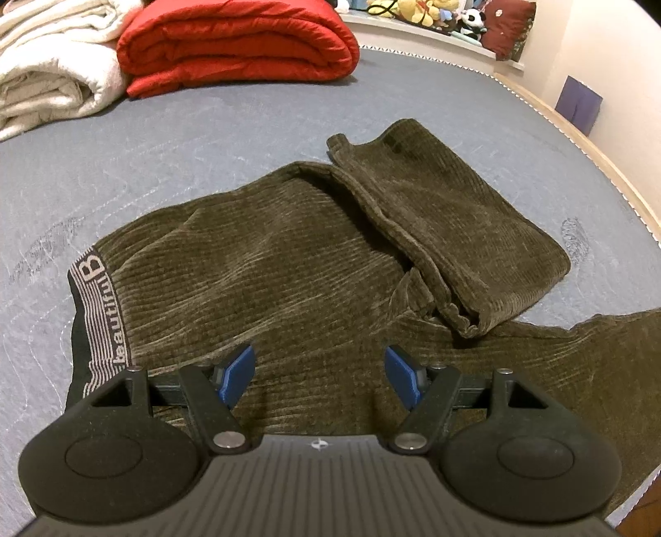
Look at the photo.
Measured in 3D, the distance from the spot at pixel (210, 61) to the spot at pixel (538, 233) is 73 cm.
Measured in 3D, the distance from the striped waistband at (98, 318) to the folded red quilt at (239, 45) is 63 cm.
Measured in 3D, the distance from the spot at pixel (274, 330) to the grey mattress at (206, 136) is 38 cm.
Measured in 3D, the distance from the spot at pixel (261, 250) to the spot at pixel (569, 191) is 66 cm.
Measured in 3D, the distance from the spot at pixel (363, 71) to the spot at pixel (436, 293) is 81 cm.
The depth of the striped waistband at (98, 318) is 21 cm.
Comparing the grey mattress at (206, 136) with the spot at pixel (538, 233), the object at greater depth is the grey mattress at (206, 136).
